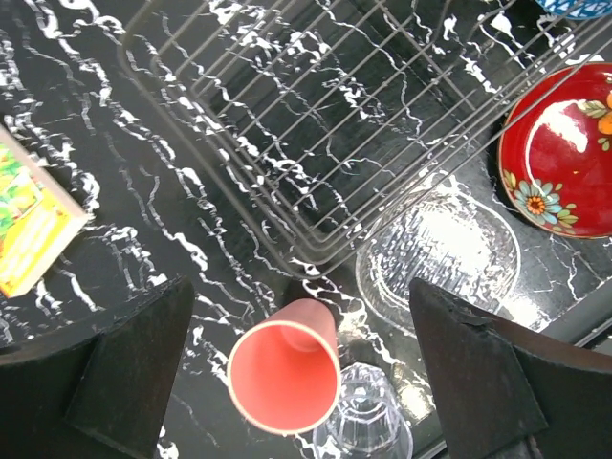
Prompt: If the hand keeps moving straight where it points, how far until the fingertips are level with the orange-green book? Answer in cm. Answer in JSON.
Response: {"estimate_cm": 19.7}

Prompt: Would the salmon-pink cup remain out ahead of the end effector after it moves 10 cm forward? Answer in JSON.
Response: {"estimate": false}

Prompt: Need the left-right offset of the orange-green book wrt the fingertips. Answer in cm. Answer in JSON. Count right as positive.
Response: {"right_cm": -29.9}

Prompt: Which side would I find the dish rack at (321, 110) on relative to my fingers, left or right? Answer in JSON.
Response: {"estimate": "right"}

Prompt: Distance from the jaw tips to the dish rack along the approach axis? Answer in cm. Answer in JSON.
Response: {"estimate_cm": 26.6}

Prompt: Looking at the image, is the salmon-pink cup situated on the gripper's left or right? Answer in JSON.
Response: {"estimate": "left"}

